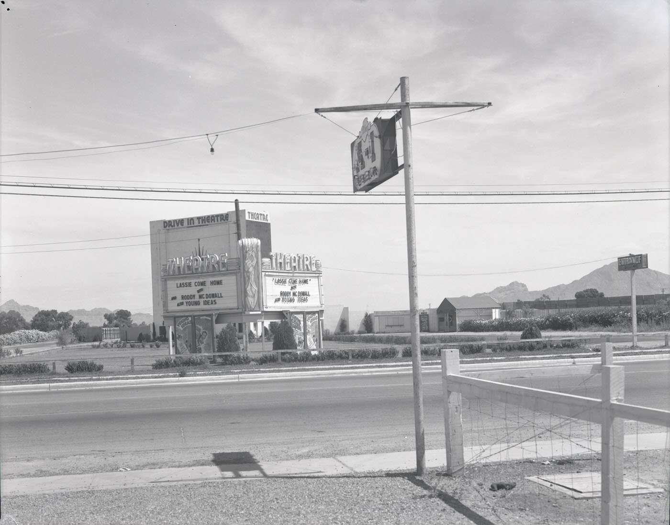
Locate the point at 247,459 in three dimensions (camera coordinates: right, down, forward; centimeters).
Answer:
(-122, 274, 862)

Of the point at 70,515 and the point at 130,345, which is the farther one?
the point at 130,345

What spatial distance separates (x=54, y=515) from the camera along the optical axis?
19.5 feet

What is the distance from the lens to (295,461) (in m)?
8.35

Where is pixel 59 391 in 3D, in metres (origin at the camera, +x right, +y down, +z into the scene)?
(-8.64, 4.04, 19.45)

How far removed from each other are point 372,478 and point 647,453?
3627 millimetres

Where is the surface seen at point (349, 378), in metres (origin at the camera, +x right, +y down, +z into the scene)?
(0.47, 3.74, 20.05)

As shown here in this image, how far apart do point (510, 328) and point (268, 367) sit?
35.8 meters

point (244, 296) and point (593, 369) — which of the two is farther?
point (244, 296)

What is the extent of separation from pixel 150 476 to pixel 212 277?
22796 mm

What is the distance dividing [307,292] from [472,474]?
2617 cm

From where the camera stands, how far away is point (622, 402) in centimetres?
458

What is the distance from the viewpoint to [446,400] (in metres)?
6.96

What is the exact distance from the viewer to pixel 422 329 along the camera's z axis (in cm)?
7462

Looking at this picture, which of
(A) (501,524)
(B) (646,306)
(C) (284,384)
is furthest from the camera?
(B) (646,306)

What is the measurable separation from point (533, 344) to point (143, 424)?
69.9 ft

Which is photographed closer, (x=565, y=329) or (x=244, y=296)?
(x=244, y=296)

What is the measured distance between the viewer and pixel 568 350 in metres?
26.2

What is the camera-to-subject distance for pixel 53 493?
7004mm

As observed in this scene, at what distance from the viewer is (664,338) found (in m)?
33.5

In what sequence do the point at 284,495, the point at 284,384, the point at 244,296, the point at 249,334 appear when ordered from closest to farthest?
the point at 284,495 < the point at 284,384 < the point at 244,296 < the point at 249,334

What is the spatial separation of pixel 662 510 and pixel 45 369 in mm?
25583

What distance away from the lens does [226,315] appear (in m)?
30.2
